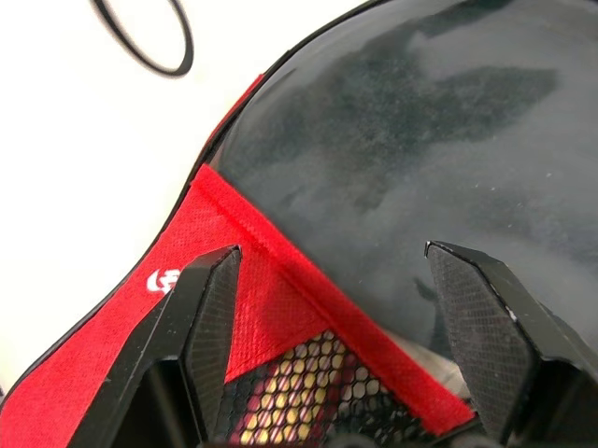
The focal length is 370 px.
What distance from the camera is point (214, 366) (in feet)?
0.249

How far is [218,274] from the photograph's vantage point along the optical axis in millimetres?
84

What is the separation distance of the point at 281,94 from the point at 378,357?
0.351ft

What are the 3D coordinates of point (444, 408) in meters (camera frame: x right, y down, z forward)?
(0.043, 0.053, 0.105)

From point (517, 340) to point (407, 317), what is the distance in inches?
2.29

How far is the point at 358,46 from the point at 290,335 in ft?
0.399

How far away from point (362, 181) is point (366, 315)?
0.160 feet

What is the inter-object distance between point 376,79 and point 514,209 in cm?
7.2

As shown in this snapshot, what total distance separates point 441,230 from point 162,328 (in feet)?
0.318

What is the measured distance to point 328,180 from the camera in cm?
13.8

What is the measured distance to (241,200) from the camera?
0.138 m

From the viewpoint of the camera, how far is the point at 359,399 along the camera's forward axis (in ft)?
0.375

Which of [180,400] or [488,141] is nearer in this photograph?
[180,400]

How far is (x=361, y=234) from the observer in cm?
13.0

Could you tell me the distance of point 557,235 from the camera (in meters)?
0.118

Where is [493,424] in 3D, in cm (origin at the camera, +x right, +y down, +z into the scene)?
(4.0, 4.0, 7.3)

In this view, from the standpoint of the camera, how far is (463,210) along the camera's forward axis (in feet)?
0.425

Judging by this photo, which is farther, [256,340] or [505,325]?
[256,340]

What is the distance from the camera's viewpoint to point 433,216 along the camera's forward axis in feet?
0.426

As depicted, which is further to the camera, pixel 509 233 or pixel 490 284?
pixel 509 233

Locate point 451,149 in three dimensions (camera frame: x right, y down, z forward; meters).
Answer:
(0.059, -0.028, 0.137)
